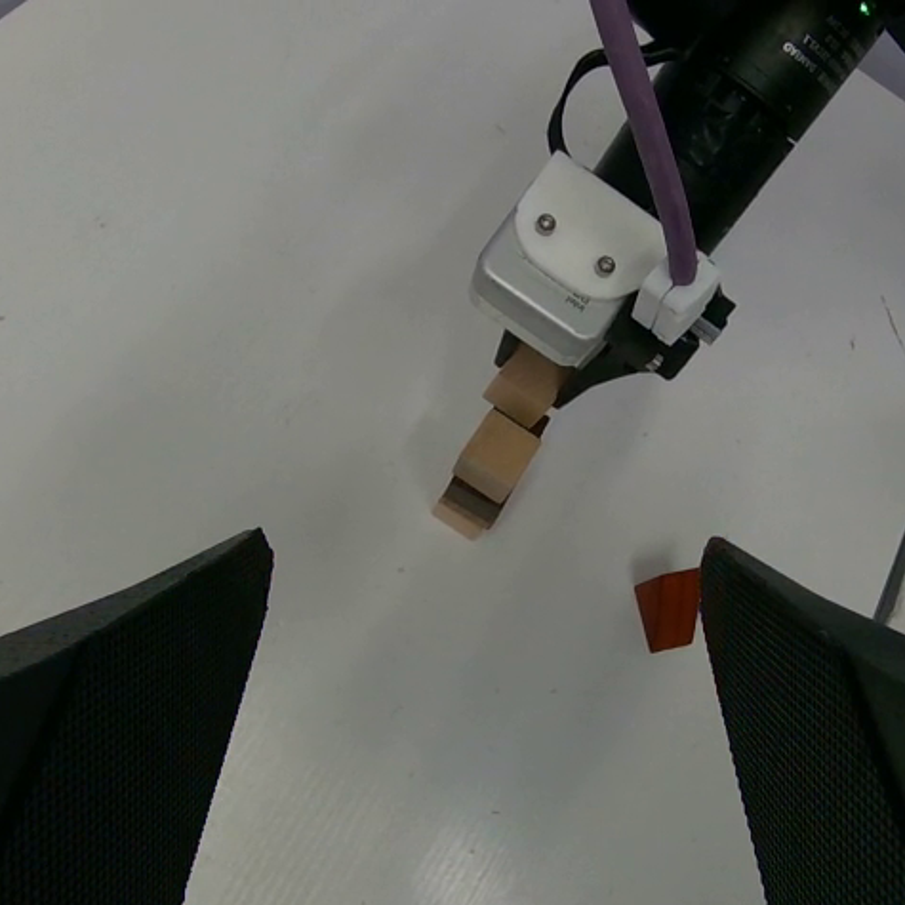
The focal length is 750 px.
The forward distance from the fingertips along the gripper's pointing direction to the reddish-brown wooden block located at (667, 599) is 0.14 meters.
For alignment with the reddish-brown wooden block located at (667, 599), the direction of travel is right.
